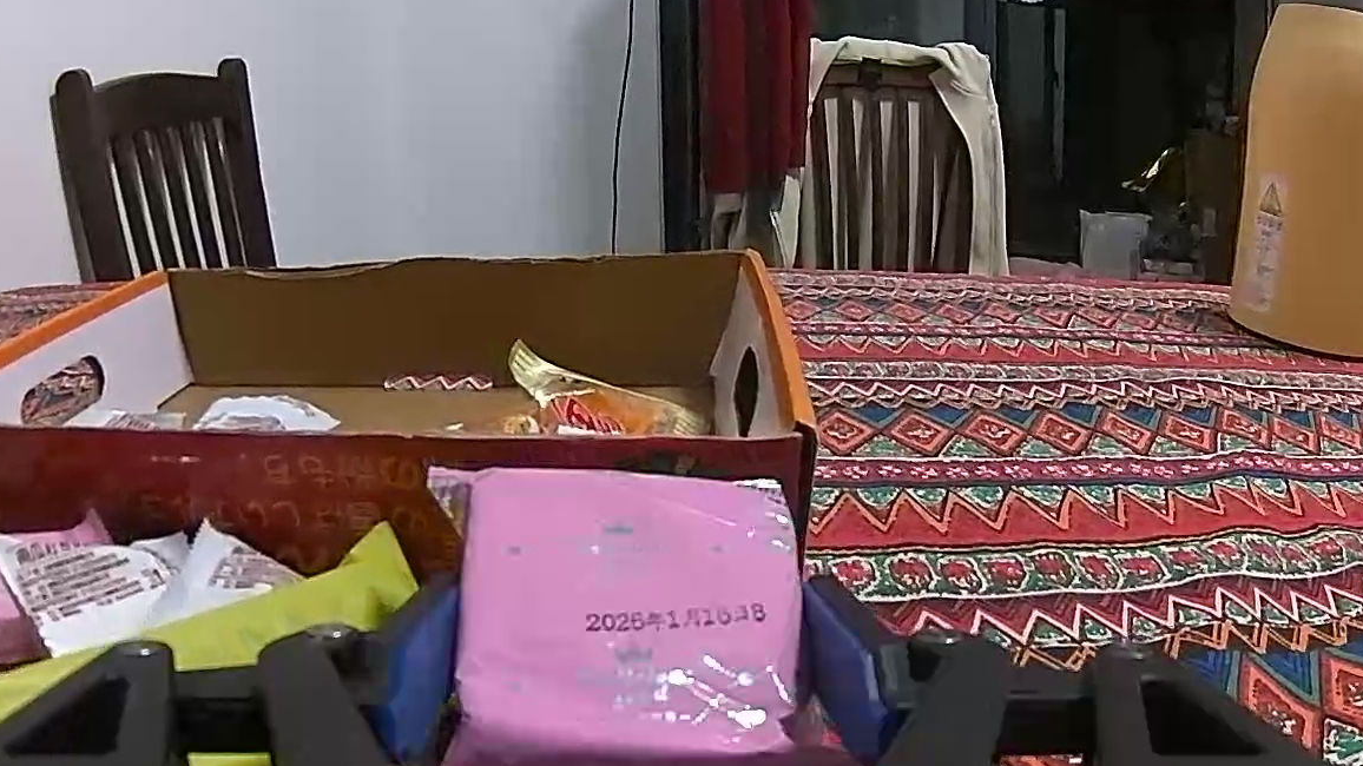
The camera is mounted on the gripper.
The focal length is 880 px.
the pink foil snack packet seen at (630,607) z-depth:
12.5 centimetres
estimated depth of the cardboard box seen at (695,330):
44.0 centimetres
object width the pink foil snack packet seen at (630,607):
5.0 centimetres
